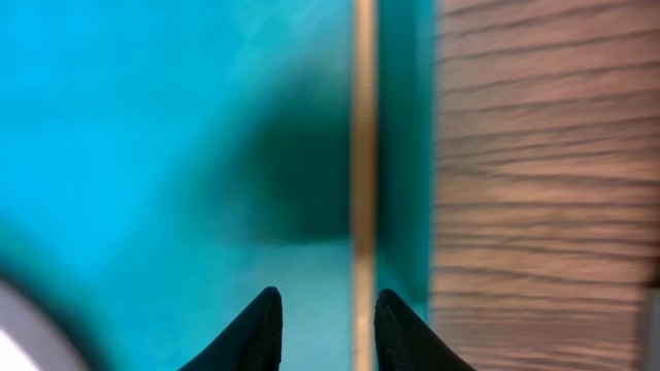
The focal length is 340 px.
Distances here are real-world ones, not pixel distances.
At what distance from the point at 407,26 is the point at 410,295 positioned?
0.089 meters

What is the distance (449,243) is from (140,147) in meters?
0.111

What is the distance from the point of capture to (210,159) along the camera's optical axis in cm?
11.4

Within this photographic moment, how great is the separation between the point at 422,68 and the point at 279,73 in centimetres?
4.5

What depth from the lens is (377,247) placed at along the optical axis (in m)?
0.116

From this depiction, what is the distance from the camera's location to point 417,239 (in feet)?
0.375

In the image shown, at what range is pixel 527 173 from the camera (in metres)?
0.109

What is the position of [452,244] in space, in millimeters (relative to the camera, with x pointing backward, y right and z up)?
(-115, 43, -21)

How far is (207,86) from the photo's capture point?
0.358ft

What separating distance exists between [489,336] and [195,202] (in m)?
0.116

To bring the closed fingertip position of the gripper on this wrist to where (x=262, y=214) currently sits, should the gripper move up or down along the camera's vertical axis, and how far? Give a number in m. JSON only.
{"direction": "up", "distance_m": 0.024}

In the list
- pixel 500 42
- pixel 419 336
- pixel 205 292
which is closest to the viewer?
pixel 419 336

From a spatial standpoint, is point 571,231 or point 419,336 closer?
point 419,336

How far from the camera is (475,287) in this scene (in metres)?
0.117

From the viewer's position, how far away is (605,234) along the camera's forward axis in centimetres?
11.0

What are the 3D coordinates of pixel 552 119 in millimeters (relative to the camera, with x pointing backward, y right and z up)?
(-105, 71, 21)

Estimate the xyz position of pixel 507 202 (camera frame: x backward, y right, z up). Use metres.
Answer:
(-0.111, 0.060, -0.006)

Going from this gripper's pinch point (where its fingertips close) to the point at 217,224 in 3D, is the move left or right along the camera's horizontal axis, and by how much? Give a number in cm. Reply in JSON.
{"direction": "left", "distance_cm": 3.9}

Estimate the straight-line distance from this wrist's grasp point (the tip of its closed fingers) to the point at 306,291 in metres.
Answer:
0.027

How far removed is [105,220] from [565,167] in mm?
159

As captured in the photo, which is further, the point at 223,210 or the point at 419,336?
the point at 223,210

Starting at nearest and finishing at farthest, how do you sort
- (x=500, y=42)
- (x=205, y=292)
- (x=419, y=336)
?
(x=419, y=336)
(x=500, y=42)
(x=205, y=292)

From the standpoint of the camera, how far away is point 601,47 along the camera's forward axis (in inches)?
3.94

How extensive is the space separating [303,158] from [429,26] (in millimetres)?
57

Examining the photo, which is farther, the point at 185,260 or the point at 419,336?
the point at 185,260

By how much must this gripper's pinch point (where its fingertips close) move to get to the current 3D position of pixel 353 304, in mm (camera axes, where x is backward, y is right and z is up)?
(-25, 10, -8)

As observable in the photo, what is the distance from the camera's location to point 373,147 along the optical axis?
109mm
